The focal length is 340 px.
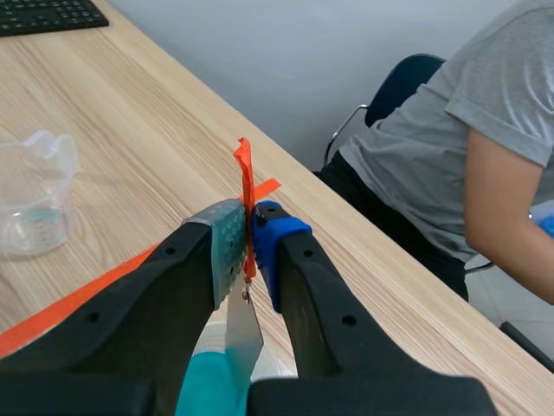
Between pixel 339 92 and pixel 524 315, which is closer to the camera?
pixel 339 92

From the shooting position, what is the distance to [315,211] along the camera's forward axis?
0.49 meters

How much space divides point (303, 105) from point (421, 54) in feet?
1.09

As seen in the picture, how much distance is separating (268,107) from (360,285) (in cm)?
68.9

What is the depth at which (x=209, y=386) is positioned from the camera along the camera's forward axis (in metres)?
0.30

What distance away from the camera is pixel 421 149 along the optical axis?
0.66 metres

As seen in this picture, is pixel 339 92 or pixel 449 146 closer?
pixel 449 146

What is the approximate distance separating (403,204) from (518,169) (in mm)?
250

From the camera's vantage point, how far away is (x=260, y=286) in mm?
395

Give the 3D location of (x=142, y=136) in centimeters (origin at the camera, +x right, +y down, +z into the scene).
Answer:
(-20.8, -10.4, 50.2)

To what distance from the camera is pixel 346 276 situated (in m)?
0.44

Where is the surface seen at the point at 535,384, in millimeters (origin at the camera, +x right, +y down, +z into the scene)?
(306, 216, 405)

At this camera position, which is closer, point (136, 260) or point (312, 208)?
point (136, 260)

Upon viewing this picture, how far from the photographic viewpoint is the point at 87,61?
58.1 cm

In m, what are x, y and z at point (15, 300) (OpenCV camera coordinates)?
(-0.257, 0.091, 0.321)

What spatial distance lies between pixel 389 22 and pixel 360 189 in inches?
16.67

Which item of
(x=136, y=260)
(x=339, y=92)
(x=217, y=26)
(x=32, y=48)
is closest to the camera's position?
(x=136, y=260)

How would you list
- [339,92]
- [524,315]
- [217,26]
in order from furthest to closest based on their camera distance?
[524,315]
[339,92]
[217,26]

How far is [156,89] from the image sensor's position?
57.9 cm

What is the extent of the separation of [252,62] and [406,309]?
0.72m

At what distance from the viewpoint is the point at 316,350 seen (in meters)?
0.07

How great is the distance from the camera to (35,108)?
482mm
